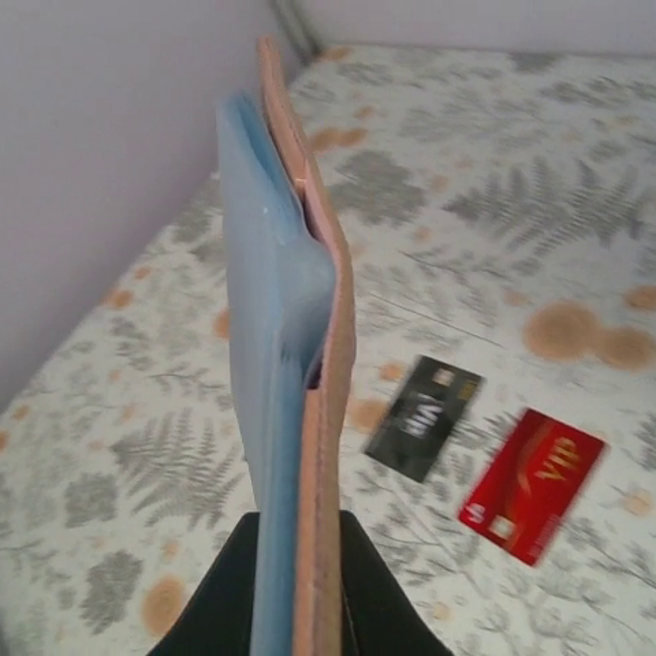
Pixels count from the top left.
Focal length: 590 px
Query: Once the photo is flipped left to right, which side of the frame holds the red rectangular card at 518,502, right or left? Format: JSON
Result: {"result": "left"}
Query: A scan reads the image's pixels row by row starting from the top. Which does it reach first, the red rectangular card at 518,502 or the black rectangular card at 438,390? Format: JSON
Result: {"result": "the black rectangular card"}
